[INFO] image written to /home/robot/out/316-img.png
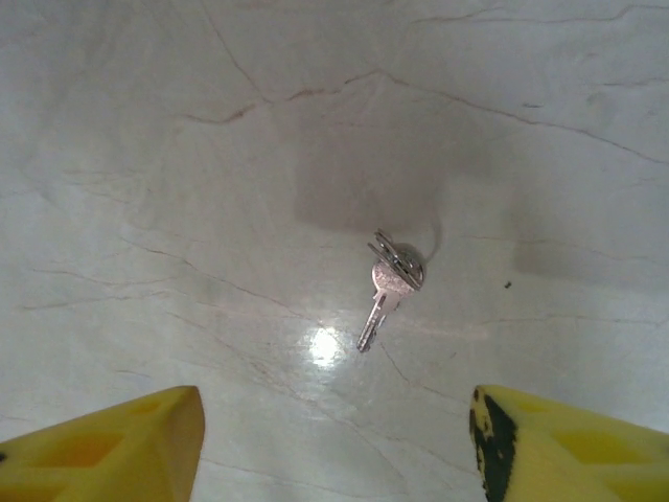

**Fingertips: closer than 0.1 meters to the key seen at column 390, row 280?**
Yes.

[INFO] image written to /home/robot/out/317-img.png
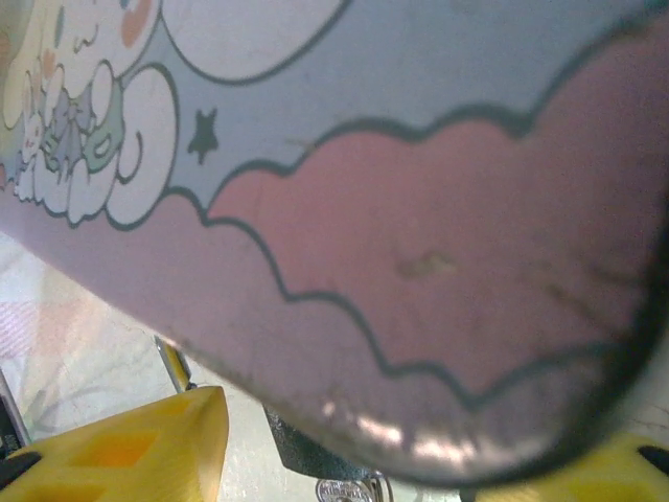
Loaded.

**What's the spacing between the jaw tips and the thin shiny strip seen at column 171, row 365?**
About 0.12 meters.

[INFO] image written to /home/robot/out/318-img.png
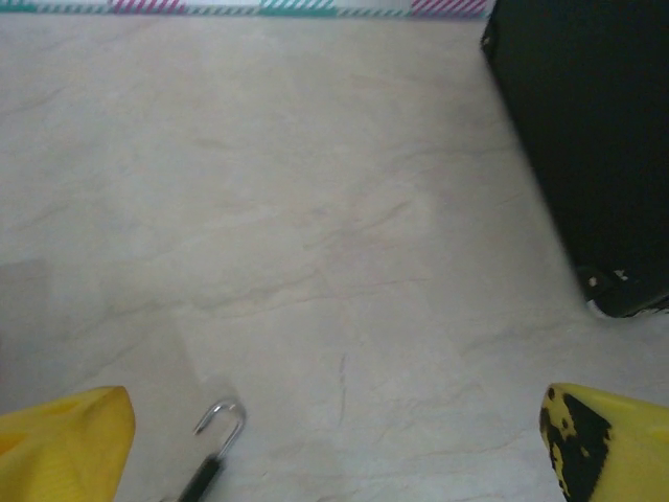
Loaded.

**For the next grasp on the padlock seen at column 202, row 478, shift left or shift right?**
Left.

